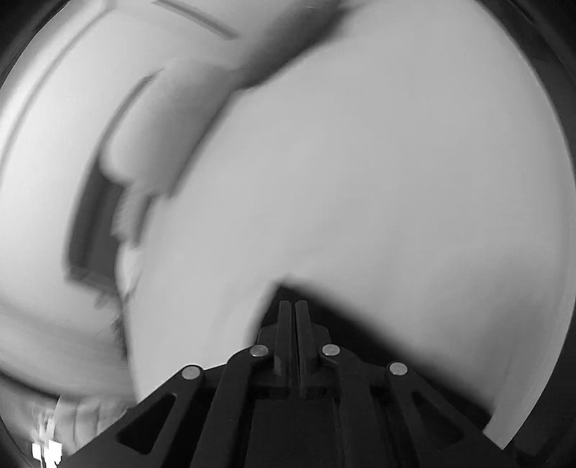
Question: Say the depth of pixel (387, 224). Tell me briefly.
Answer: About 0.146m.

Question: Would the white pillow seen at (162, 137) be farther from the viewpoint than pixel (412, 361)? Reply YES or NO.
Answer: YES.

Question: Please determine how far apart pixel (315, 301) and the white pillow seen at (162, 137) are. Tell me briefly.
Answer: ~0.718m

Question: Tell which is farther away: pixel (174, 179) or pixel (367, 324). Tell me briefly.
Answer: Pixel (174, 179), by depth.

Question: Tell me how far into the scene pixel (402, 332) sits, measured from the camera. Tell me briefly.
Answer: Looks like 0.113m.

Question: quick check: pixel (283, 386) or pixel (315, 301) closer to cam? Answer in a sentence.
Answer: Pixel (283, 386) is the nearer one.

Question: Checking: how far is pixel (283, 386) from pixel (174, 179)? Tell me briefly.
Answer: 0.789m

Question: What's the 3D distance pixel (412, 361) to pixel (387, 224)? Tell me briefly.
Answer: About 0.092m, straight-line.

